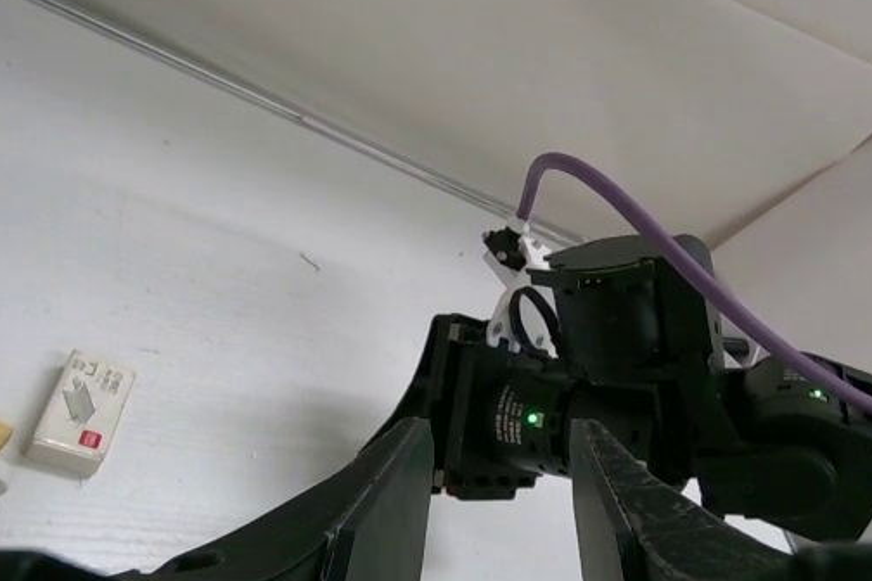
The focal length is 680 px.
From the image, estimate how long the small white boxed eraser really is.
0.056 m.
